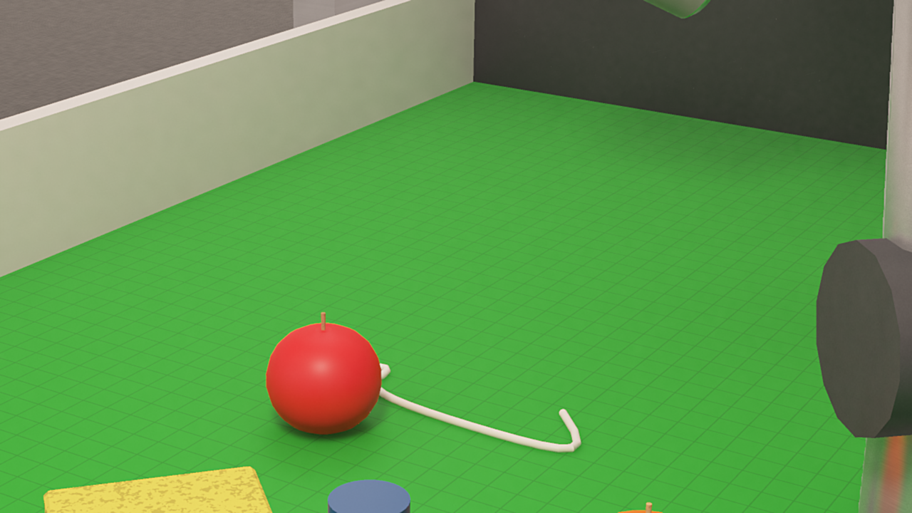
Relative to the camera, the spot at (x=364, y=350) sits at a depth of 0.980 m.
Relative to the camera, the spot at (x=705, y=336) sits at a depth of 1.141 m.
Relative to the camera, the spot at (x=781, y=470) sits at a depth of 0.961 m.
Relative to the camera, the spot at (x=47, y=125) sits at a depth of 1.236 m.
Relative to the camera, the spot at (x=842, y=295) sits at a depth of 0.749 m.
